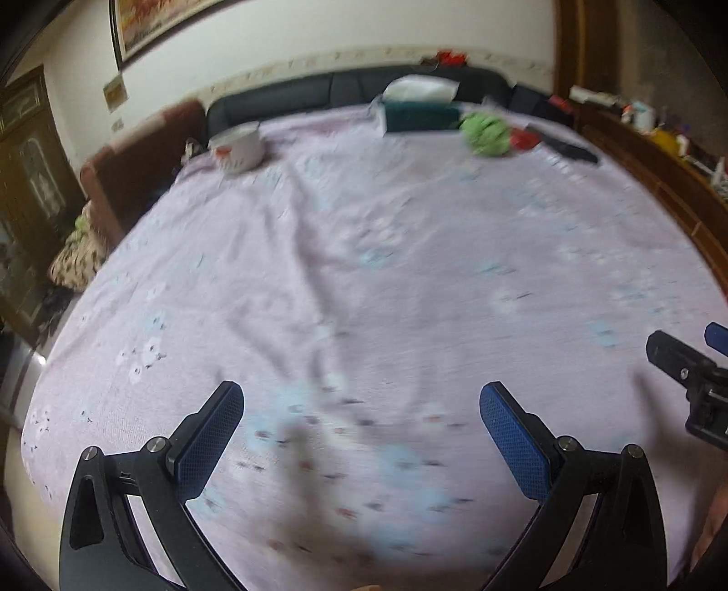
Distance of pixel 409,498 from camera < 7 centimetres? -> no
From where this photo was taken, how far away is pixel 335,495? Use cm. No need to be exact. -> Roughly 11 centimetres.
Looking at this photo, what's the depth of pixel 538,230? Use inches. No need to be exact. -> The depth is 9 inches.
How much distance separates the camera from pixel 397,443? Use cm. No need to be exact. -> Its depth is about 12 centimetres.
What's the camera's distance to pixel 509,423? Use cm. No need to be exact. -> Roughly 8 centimetres from the viewpoint.
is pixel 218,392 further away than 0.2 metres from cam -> no
